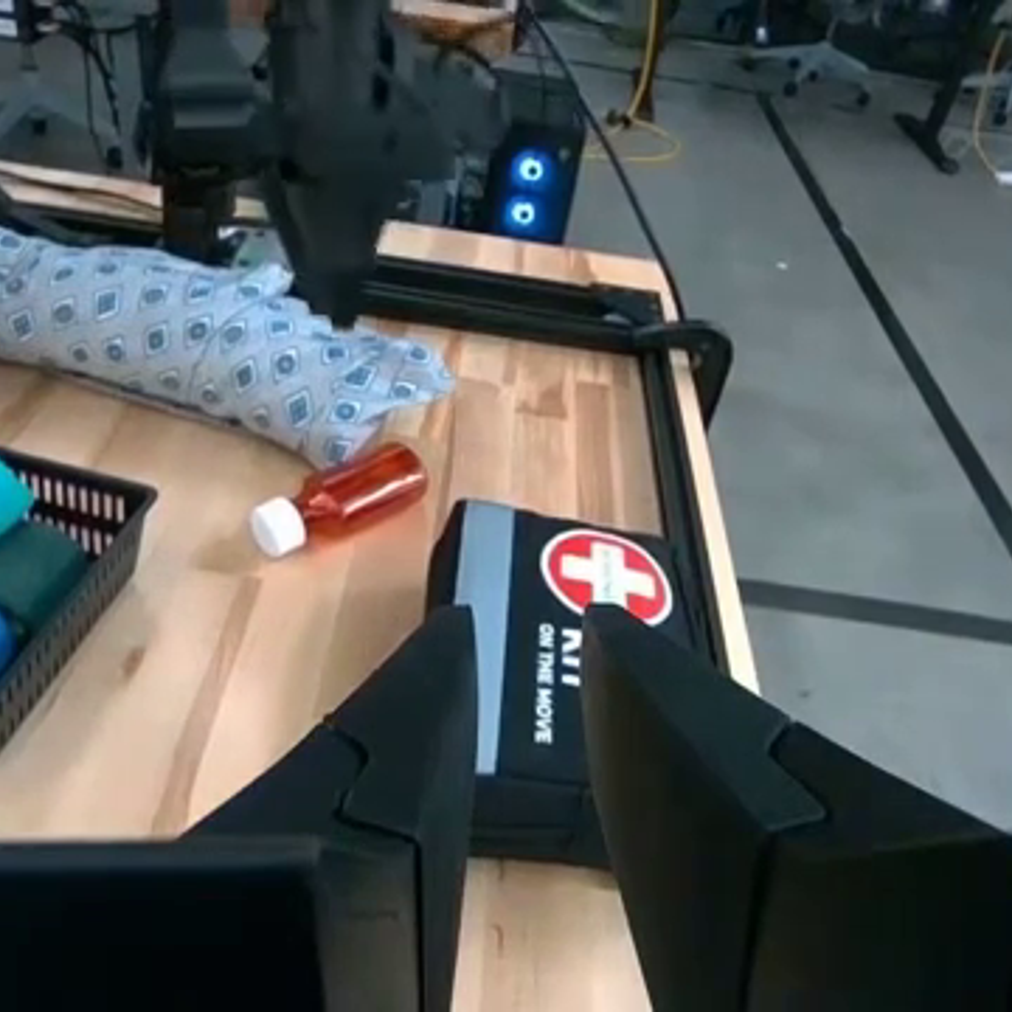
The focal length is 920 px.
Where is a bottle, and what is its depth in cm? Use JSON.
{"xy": [364, 490], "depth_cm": 52.7}
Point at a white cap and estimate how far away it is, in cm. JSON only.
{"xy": [276, 521], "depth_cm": 49.6}
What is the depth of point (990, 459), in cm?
228.4
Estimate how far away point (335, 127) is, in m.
0.370
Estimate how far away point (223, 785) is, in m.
0.403
